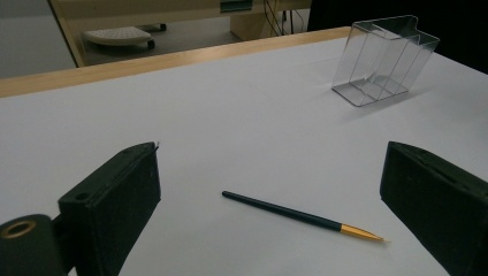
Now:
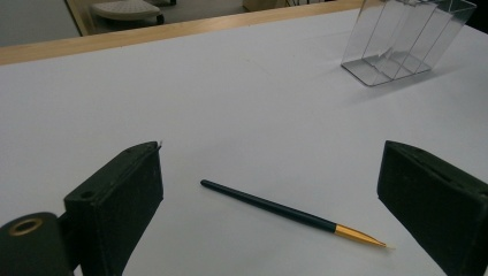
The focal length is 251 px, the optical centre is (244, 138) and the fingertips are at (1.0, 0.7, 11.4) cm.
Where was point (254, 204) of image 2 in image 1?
[263, 207]
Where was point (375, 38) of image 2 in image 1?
[360, 65]
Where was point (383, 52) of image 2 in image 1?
[368, 76]
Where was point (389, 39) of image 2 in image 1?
[372, 66]
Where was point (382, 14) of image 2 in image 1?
[365, 44]
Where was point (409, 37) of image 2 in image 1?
[388, 64]
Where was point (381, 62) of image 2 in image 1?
[366, 85]
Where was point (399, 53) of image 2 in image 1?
[381, 77]
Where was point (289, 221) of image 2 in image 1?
[297, 222]
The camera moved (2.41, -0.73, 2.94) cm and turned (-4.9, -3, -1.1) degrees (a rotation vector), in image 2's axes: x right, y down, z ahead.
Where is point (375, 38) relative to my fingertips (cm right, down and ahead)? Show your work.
In image 1: (360, 65)
Lens distortion: small
With the camera's turn undone = (360, 65) rotated by (4.9, 3, 1.1) degrees = (382, 41)
Parallax in x = 382 − 375 = 7 px, too small to triangulate
Depth ≈ 28.5 cm
Right of the camera ≈ 15.1 cm
Down from the camera ≈ -11.5 cm
Offset = (right, down, depth) − fingertips = (15.1, -11.5, 28.5) − (1.0, 0.7, 11.4) = (14.1, -12.2, 17.1) cm
If I closed now, would that point be between the fingertips? no
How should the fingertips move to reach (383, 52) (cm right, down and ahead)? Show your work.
In image 1: (368, 76)
Lens distortion: small
With the camera's turn undone = (368, 76) rotated by (4.9, 3, 1.1) degrees = (390, 53)
Parallax in x = 390 − 383 = 7 px, too small to triangulate
Depth ≈ 28.3 cm
Right of the camera ≈ 15.9 cm
Down from the camera ≈ -9.8 cm
Offset = (right, down, depth) − fingertips = (15.9, -9.8, 28.3) − (1.0, 0.7, 11.4) = (14.9, -10.5, 16.9) cm
If I closed now, would that point be between the fingertips? no
